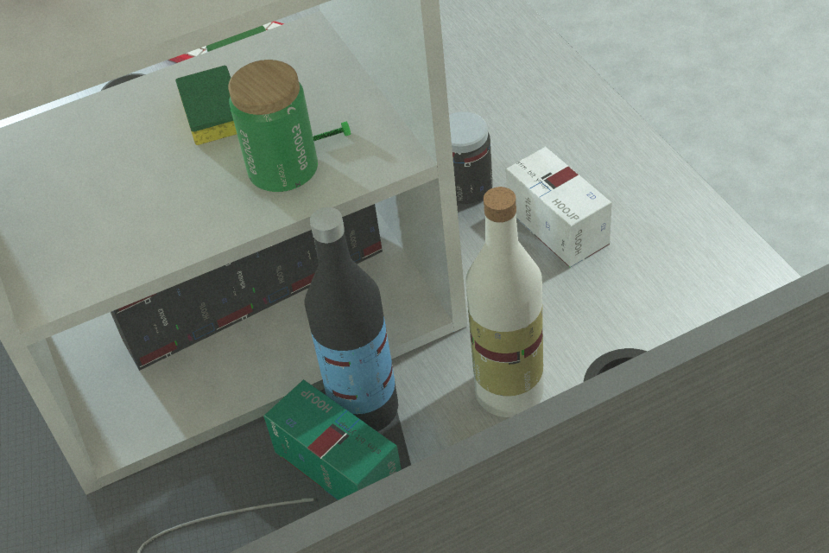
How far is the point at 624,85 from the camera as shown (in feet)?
9.972

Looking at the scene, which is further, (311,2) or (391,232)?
(391,232)

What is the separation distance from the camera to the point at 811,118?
2.904 m

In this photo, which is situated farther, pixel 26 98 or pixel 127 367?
pixel 127 367

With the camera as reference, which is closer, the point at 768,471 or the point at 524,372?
the point at 768,471

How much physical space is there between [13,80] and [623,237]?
2.578ft

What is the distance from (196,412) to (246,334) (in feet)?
0.380

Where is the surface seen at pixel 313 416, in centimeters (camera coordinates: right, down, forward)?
(-10.5, 14.5, 126.8)

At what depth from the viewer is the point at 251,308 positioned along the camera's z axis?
1.428 metres

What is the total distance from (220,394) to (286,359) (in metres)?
0.083

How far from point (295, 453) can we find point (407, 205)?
30.9cm

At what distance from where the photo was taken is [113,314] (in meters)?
1.344

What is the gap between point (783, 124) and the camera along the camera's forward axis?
2.898 m

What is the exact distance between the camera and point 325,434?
49.31 inches

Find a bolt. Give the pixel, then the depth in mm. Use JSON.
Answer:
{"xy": [334, 132], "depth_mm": 1250}

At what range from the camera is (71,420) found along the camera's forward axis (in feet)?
4.248

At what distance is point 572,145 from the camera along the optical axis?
1607mm

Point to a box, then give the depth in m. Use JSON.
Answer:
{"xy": [329, 442], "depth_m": 1.245}

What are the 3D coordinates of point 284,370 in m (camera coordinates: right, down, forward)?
(-0.146, 0.106, 1.379)
